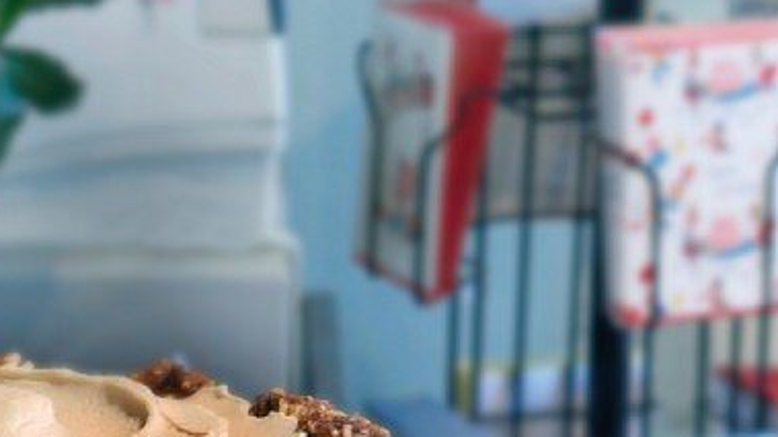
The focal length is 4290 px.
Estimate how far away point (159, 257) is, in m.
2.018
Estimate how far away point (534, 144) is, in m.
1.944
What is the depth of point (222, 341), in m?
1.990
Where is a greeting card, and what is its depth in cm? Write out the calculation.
Location: (425, 138)
Edge pixels: (409, 286), (444, 1)
Size in pixels = √((444 − 409)² + (286 − 1)²) = 287 px
Physical size ≈ 13.3 cm
Depth = focal length × physical size / size in pixels = 4290 × 13.3 / 287 = 198.8 cm
